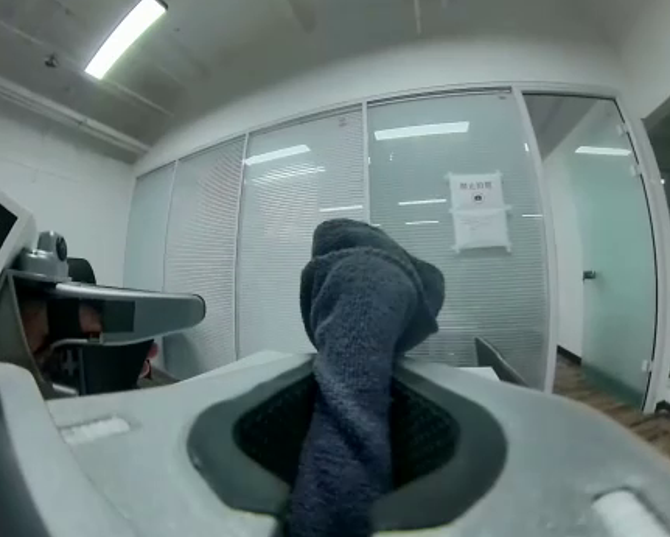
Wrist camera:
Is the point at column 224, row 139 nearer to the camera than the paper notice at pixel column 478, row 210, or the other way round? the paper notice at pixel column 478, row 210
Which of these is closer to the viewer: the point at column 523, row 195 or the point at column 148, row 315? the point at column 148, row 315
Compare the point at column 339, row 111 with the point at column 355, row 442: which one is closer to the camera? the point at column 355, row 442
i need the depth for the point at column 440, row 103 around 1.37 metres
